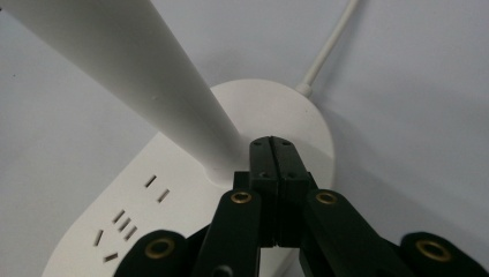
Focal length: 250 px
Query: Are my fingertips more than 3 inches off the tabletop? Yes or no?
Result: No.
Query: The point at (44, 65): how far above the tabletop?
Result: 0.0 inches.
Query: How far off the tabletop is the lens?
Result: 5.7 inches.
